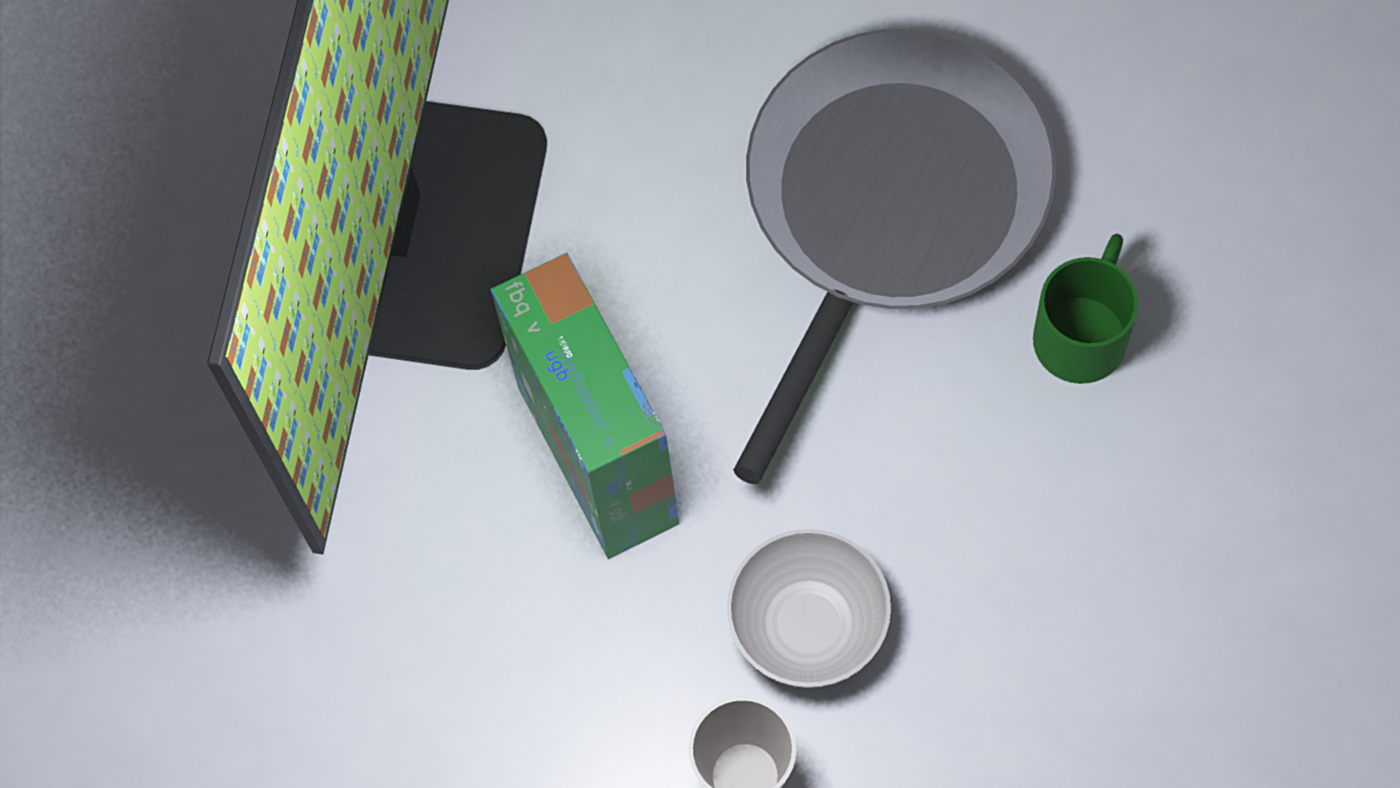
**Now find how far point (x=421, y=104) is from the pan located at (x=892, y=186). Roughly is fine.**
0.4 meters

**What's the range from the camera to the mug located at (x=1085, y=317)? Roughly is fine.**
2.2 meters

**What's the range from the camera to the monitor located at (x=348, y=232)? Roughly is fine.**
1.9 meters

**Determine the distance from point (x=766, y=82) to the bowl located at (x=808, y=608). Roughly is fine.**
0.4 meters

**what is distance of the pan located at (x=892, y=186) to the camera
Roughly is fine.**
2.2 meters

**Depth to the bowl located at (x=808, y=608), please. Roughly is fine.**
2.1 meters

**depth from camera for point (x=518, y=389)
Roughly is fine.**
2.2 meters

